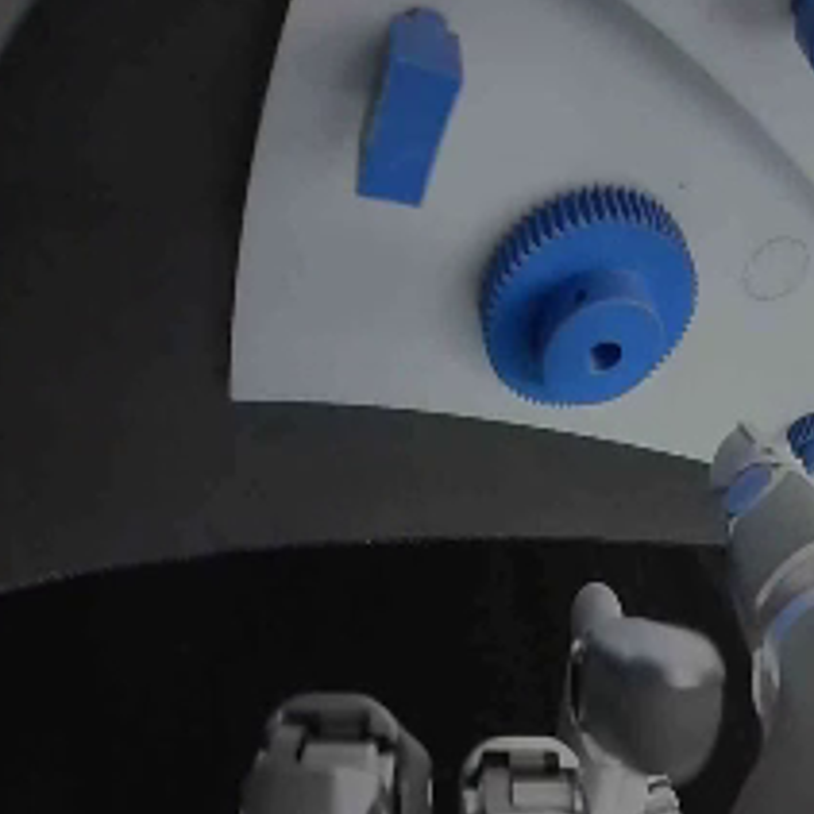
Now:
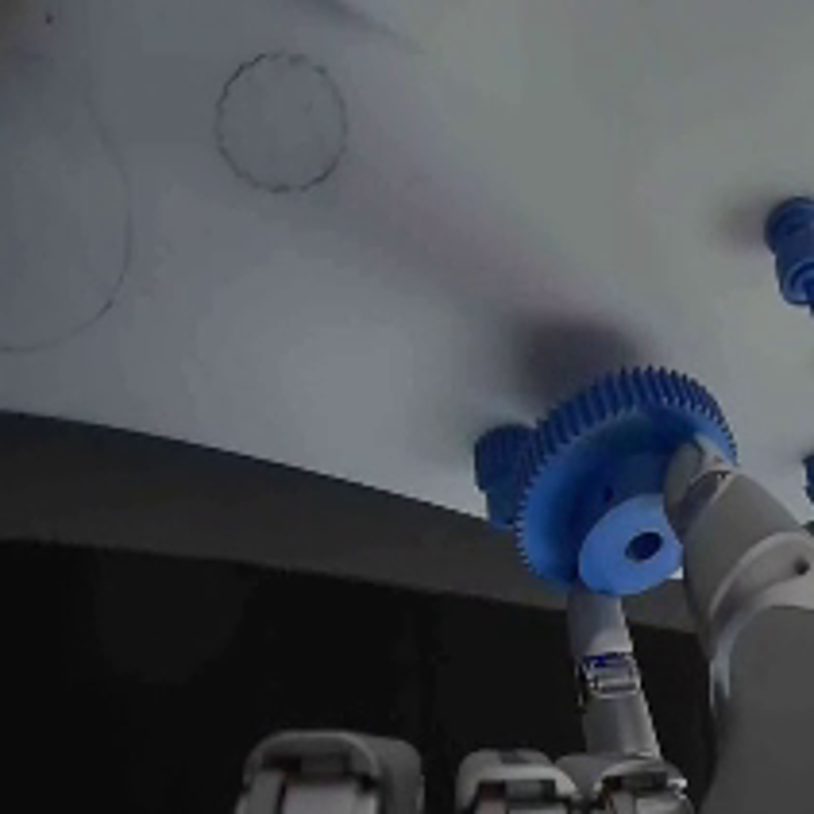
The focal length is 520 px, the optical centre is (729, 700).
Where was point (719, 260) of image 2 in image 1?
out of view
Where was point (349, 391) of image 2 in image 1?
[736, 400]
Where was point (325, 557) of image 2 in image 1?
[644, 526]
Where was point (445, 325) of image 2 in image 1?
[804, 358]
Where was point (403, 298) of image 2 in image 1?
[790, 346]
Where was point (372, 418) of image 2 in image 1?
[739, 415]
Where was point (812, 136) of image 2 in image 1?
out of view
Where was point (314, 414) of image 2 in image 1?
[709, 416]
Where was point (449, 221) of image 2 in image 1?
out of view
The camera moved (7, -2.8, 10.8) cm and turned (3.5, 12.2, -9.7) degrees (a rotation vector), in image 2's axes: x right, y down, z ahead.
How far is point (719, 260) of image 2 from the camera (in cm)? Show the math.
Same point in image 1: out of view, so can't triangulate
Estimated depth: about 10.3 cm
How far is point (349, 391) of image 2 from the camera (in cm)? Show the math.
Same point in image 1: (736, 400)
Lens distortion: too large to triangulate
Estimated depth: about 10.1 cm
